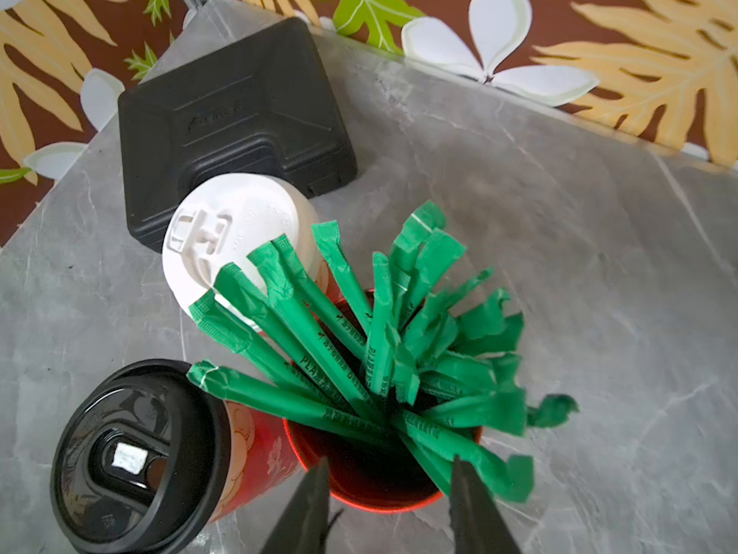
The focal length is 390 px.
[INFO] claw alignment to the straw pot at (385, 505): 0 centimeters to the right and 9 centimeters down
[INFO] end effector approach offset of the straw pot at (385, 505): 6 centimeters
